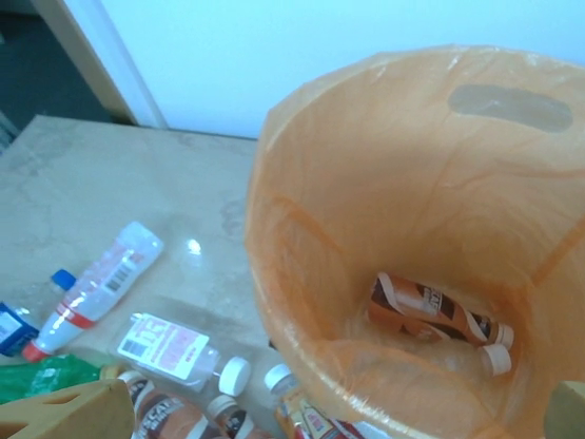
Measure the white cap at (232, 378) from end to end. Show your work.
Physical span ≈ 3.9 cm
Edge pixels: (227, 393), (241, 358)
Apparent span = √((241 - 227)² + (393 - 358)²) = 38 px
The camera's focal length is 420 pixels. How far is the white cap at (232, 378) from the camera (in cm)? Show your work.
Depth = focal length · physical span / apparent span = 420 · 3.9 / 38 = 43.1 cm
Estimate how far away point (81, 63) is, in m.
0.677
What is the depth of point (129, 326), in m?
0.527
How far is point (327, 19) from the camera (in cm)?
51.0
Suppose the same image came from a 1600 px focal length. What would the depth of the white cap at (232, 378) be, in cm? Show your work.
Depth = focal length · physical span / apparent span = 1600 · 3.9 / 38 = 164.2 cm
